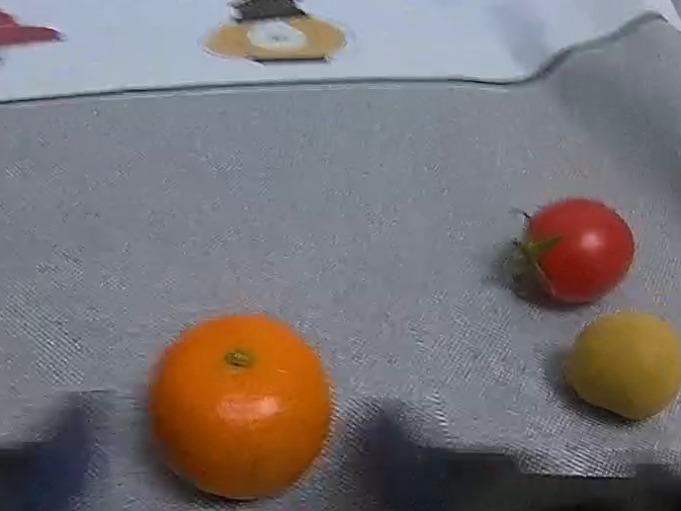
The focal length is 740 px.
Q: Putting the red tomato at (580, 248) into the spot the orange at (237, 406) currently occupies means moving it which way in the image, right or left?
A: left
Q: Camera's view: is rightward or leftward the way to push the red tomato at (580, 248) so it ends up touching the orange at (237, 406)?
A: leftward
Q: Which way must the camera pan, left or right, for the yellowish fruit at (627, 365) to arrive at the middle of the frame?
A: right
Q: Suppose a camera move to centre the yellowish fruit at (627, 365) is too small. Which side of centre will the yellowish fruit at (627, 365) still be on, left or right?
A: right
